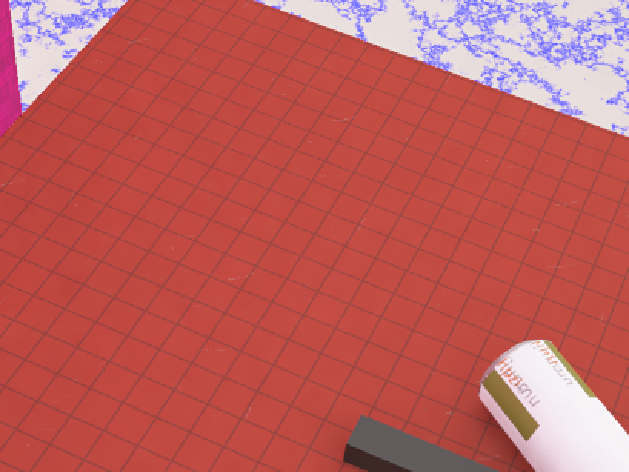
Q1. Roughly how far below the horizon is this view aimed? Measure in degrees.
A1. 48

